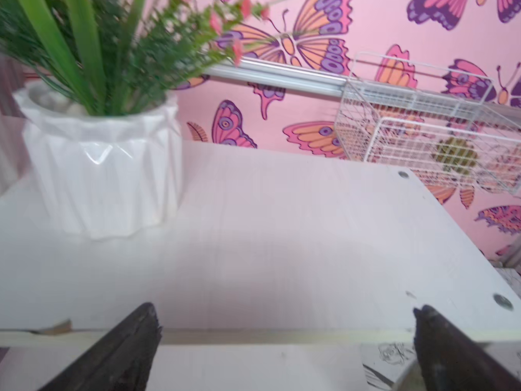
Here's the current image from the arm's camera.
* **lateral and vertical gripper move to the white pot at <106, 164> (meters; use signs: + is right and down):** [-0.11, -0.02]
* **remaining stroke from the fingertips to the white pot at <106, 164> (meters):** 0.08
